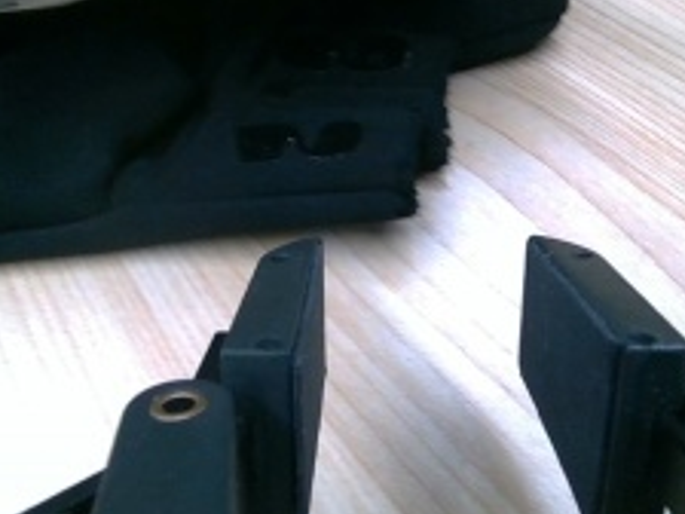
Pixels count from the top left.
> Depth of the surface at (512, 374) from the viewer? (Unit: inches)
5.1 inches
> What's the distance to the surface at (545, 194) from the camera position? (Unit: inches)
5.9 inches
> checking depth order, the surface at (304, 439) or the surface at (545, 93) nearer the camera?
The surface at (304, 439)
> I need to know if the surface at (194, 298) is closer than 3 inches to the camera. (yes/no)
No
> Find the distance between the surface at (469, 246) and the camera. (Unit: inches)
5.7 inches
